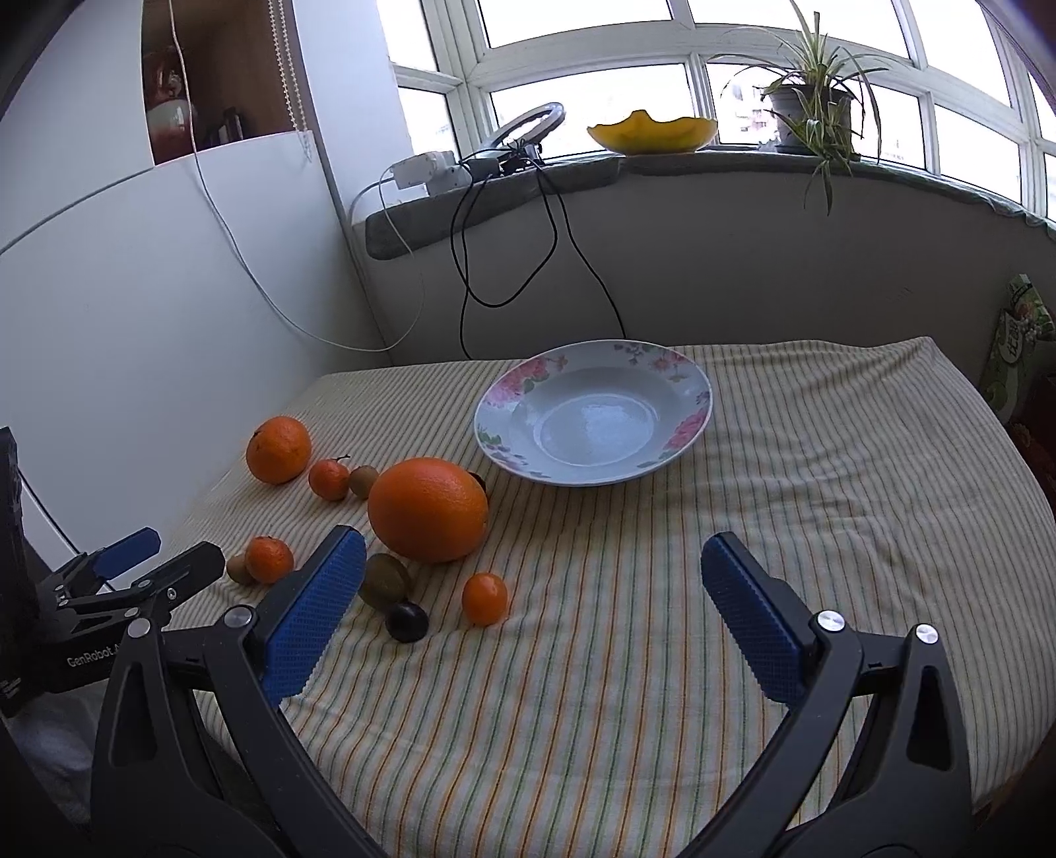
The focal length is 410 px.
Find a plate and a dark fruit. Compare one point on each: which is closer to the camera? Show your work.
Plate: pixel (599, 412), depth ≈ 32.4 cm
Dark fruit: pixel (404, 621), depth ≈ 19.1 cm
Comparison: 19.1 < 32.4
Closer: dark fruit
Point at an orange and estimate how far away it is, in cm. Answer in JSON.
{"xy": [427, 507], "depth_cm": 21.2}
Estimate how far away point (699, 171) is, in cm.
42.4
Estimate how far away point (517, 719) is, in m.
0.15
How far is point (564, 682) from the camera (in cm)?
16.2
